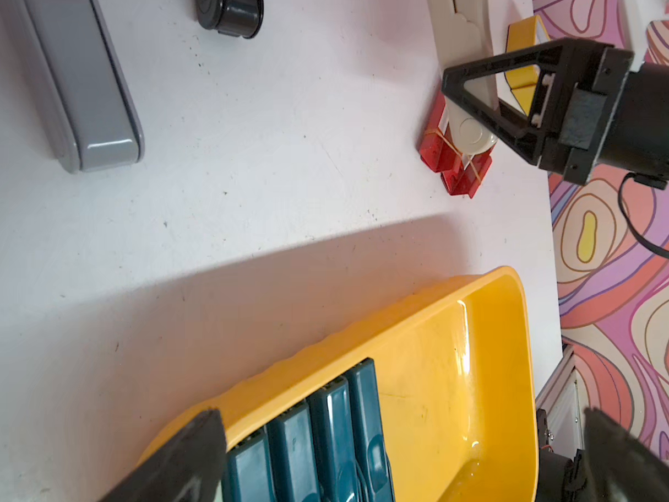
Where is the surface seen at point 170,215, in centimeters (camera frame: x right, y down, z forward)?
(-8.3, -1.9, 20.9)

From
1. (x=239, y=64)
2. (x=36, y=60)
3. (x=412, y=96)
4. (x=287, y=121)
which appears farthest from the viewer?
(x=412, y=96)

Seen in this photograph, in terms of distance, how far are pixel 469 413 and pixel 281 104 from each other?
355 millimetres

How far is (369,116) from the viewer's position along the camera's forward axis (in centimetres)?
30.3

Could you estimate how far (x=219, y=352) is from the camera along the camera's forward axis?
228 millimetres

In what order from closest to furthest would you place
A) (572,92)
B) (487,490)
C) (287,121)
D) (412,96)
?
1. (572,92)
2. (287,121)
3. (412,96)
4. (487,490)

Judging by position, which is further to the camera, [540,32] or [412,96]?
[540,32]

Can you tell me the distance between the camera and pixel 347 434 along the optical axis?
0.794ft

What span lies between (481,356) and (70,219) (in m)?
0.37

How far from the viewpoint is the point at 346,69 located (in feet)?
0.93

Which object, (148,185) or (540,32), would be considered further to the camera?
(540,32)

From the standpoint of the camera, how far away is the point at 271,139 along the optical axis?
0.24 meters

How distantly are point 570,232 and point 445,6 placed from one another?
58.5cm

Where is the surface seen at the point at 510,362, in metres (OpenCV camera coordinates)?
(0.186, 0.109, 0.370)

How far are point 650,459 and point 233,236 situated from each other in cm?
20.9

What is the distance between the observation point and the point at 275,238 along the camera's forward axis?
0.815 feet

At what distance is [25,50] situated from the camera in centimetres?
16.0

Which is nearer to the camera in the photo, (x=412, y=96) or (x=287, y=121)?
(x=287, y=121)

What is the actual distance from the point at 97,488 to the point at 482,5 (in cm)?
31.5

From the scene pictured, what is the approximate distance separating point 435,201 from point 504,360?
0.17m

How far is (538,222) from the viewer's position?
1.855 feet

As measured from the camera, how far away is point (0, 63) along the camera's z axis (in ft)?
0.55

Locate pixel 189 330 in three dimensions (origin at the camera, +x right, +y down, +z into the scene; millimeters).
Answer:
(-74, 38, 217)
